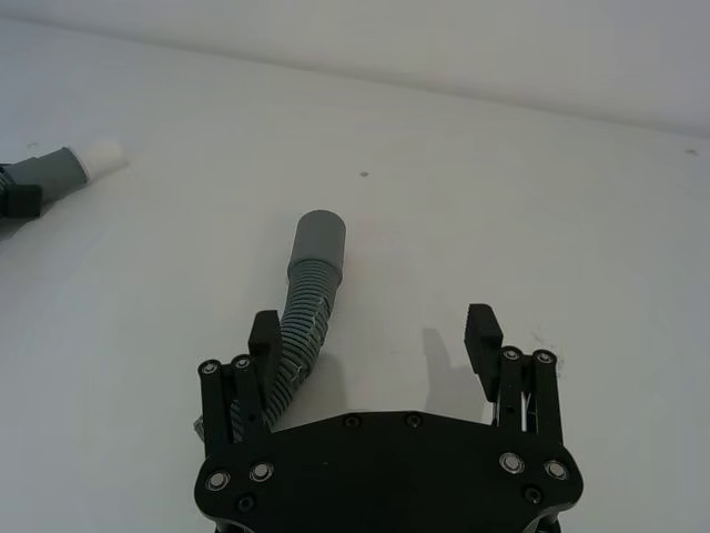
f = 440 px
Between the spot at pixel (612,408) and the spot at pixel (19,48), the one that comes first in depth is the spot at pixel (612,408).
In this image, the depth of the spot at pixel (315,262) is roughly 20.2 centimetres.
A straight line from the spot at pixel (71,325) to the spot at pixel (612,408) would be 24.8 centimetres long.
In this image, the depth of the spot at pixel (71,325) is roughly 20.3 centimetres.
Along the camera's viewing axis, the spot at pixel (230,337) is 20.3 centimetres out.
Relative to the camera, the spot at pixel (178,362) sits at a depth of 19.3 centimetres.
